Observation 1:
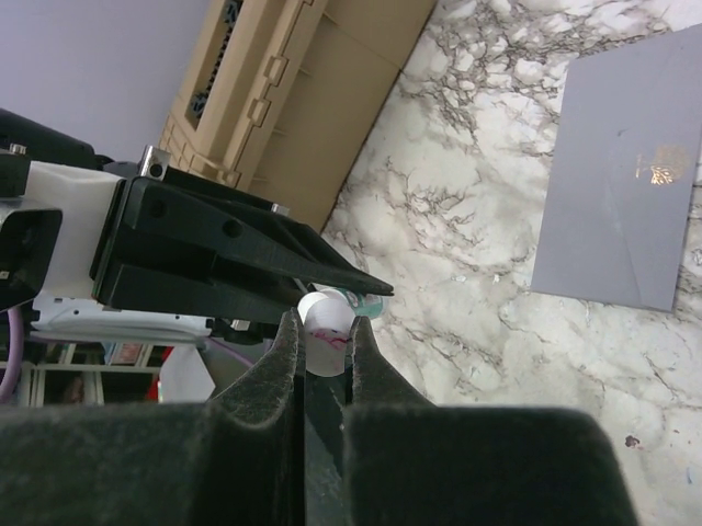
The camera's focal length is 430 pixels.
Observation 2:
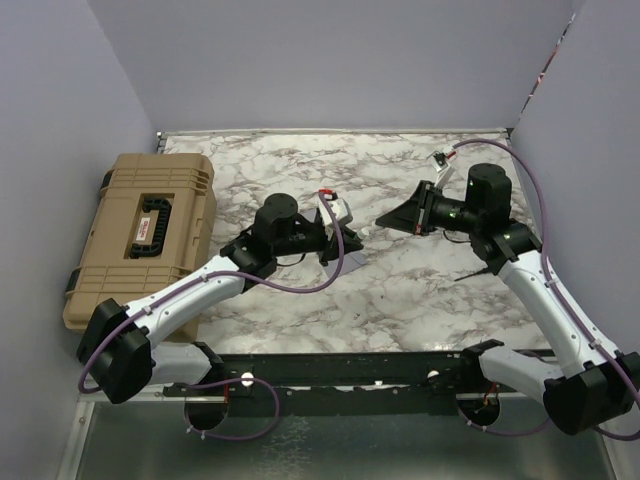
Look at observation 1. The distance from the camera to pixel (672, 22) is 34 cm.
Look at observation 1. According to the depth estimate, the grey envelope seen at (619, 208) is 34 cm from the camera.
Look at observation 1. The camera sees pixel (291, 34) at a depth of 46 cm.
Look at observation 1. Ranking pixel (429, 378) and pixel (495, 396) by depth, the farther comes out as pixel (429, 378).
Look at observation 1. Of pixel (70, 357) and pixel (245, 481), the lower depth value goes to pixel (245, 481).
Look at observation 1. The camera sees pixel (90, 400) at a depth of 249 cm.
